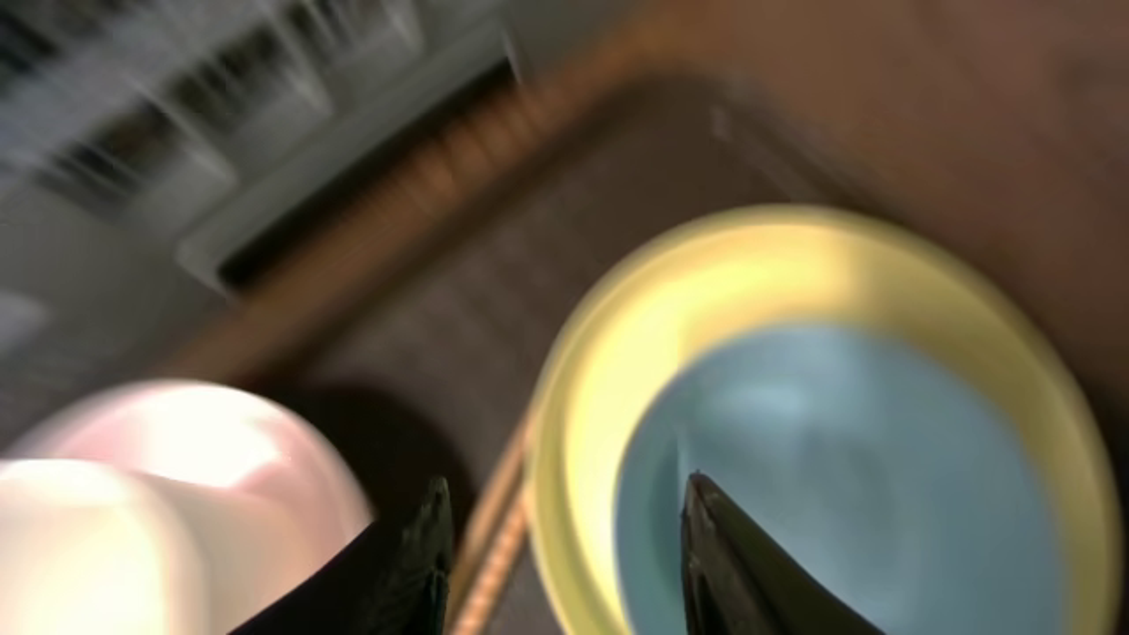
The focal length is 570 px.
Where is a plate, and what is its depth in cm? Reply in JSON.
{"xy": [852, 443], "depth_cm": 21.3}
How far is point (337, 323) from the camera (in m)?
0.232
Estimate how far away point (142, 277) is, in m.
0.192
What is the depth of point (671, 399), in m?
0.219
